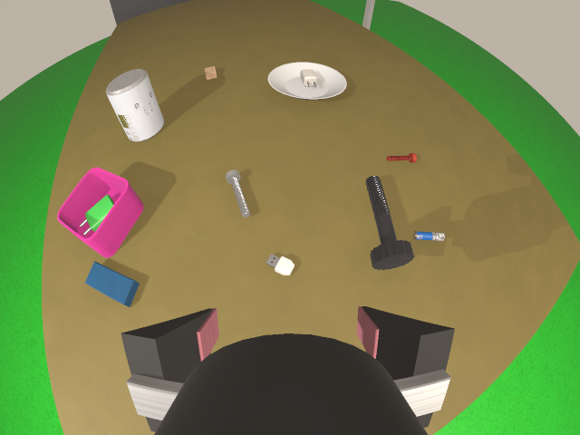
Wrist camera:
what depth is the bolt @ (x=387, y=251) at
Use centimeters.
25.2 centimeters
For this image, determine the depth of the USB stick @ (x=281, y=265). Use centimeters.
27.8 centimeters
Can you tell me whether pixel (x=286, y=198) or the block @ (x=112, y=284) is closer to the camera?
the block @ (x=112, y=284)
